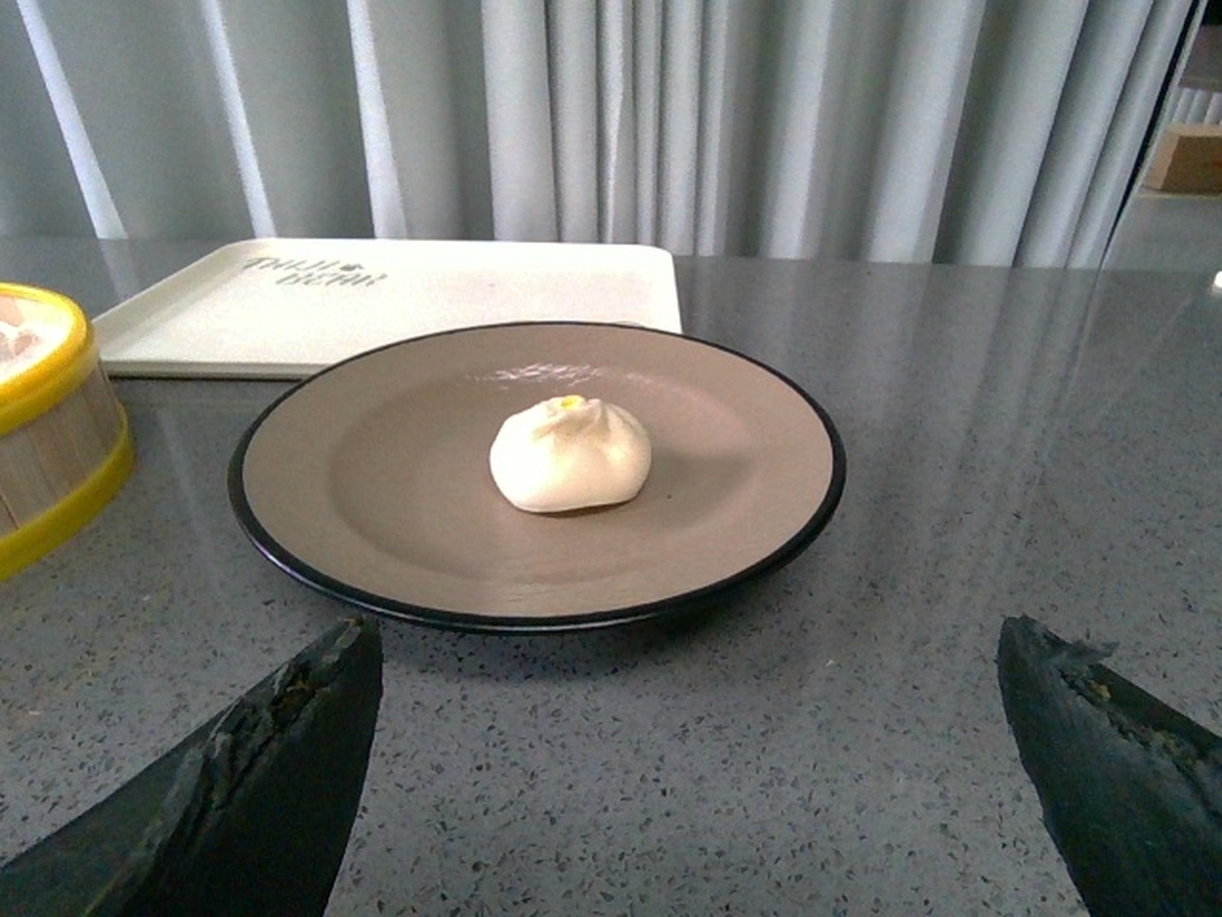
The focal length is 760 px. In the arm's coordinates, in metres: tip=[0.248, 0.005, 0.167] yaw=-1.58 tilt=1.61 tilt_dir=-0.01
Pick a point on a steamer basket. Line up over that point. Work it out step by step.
Steamer basket: pixel (65, 440)
Going straight down, the gripper lands: below the picture
Offset right in the picture ≈ -0.233 m
Offset up in the picture ≈ 0.196 m
Picture right, in the arm's axes = (cos(yaw), sin(yaw)) = (cos(-1.58), sin(-1.58)) = (-0.009, -1.000)
Picture up, in the arm's axes = (-sin(yaw), cos(yaw)) = (1.000, -0.009)
Move = offset right · picture right + offset up · picture up = -0.233 · (-0.009, -1.000) + 0.196 · (1.000, -0.009) = (0.198, 0.231) m
Goal = tip + move = (0.248, 0.005) + (0.198, 0.231) = (0.446, 0.236) m
Distance to move = √(0.198² + 0.231²) = 0.304 m
Lined up before the move (within 0.02 m)? 0.304 ≥ 0.02, so no
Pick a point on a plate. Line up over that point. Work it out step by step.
Plate: pixel (363, 488)
Going straight down, the gripper lands: below the picture
Offset right in the picture ≈ -0.106 m
Offset up in the picture ≈ 0.174 m
Picture right, in the arm's axes = (cos(yaw), sin(yaw)) = (cos(-1.58), sin(-1.58)) = (-0.009, -1.000)
Picture up, in the arm's axes = (-sin(yaw), cos(yaw)) = (1.000, -0.009)
Move = offset right · picture right + offset up · picture up = -0.106 · (-0.009, -1.000) + 0.174 · (1.000, -0.009) = (0.175, 0.104) m
Goal = tip + move = (0.248, 0.005) + (0.175, 0.104) = (0.423, 0.109) m
Distance to move = √(0.175² + 0.104²) = 0.204 m
Lined up before the move (within 0.02 m)? 0.204 ≥ 0.02, so no
